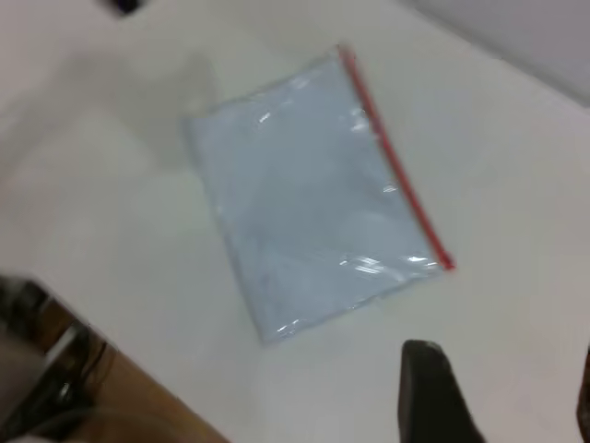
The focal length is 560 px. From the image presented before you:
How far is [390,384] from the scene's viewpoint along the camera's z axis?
0.60m

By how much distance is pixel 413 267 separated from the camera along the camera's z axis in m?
0.64

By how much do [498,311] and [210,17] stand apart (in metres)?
0.54

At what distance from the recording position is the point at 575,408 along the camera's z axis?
58.6 cm

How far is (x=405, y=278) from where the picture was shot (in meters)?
0.64

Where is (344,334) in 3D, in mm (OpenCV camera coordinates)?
(61, 121, 625)

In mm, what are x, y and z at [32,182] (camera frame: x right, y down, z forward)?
(-326, -56, 718)

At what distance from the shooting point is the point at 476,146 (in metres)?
0.69

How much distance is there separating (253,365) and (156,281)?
15.2 cm

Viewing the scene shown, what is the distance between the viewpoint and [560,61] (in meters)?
0.70

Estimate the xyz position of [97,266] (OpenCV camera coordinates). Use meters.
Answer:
(-0.230, 0.048, 0.673)

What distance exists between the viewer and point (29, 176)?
0.72 metres

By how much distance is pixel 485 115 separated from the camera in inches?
27.69

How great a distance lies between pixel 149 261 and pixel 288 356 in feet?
0.66

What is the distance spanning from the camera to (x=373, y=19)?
764mm

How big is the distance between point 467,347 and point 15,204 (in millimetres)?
568

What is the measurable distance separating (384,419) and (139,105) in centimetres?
49.2

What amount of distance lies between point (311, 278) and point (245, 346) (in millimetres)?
107
